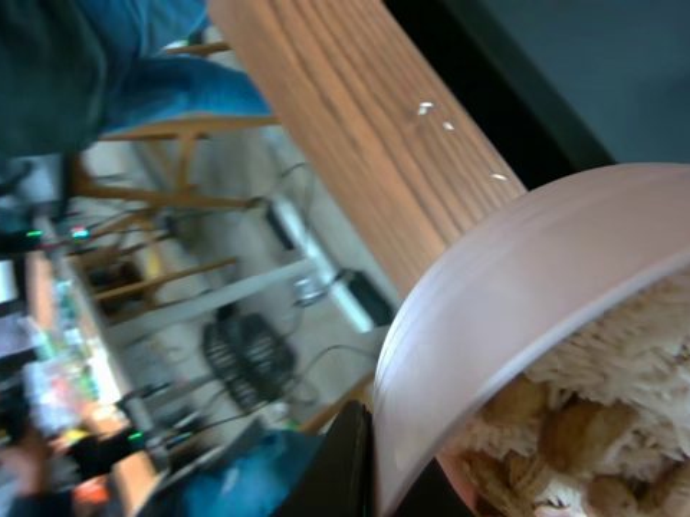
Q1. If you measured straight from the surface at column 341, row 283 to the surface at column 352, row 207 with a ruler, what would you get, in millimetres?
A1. 1459

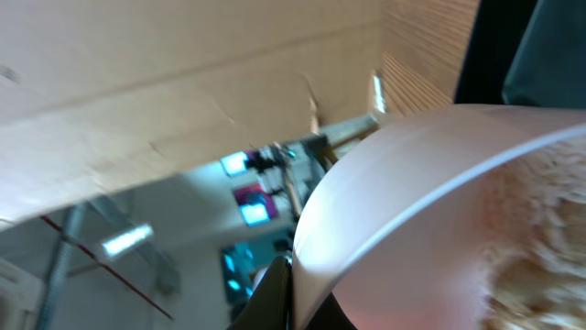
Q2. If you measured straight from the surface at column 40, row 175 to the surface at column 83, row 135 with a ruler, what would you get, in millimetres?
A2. 86

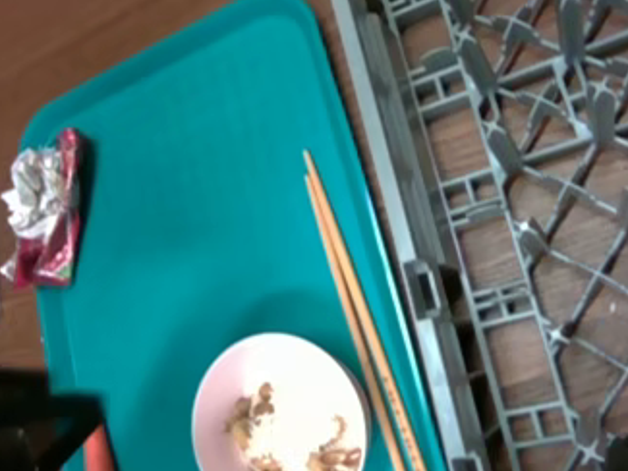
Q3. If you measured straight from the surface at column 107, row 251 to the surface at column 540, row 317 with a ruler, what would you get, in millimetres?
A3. 344

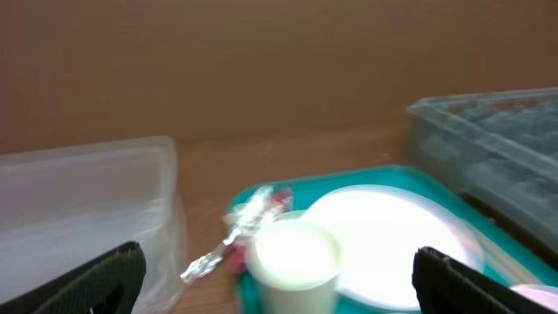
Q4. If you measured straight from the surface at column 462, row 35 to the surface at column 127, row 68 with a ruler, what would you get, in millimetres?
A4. 710

